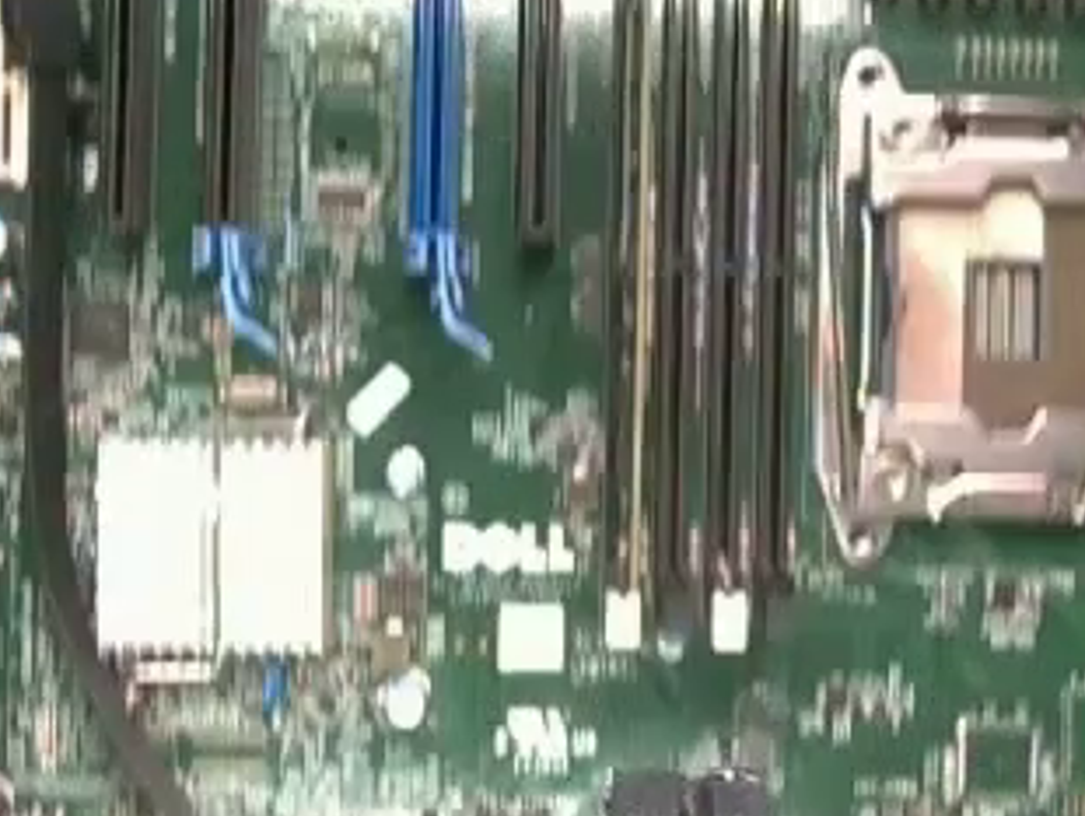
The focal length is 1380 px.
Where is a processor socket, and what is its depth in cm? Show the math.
Position in the image: (1006, 239)
Edges: (999, 518), (1005, 98)
Apparent span = √((1005 - 999)² + (518 - 98)²) = 420 px
True span ≈ 8.6 cm
Distance = focal length × true span / apparent span = 1380 × 8.6 / 420 = 28.3 cm
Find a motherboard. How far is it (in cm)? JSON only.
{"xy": [750, 148], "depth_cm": 28.1}
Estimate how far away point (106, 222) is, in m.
0.27
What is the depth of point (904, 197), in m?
0.28
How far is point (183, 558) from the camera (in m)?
0.27
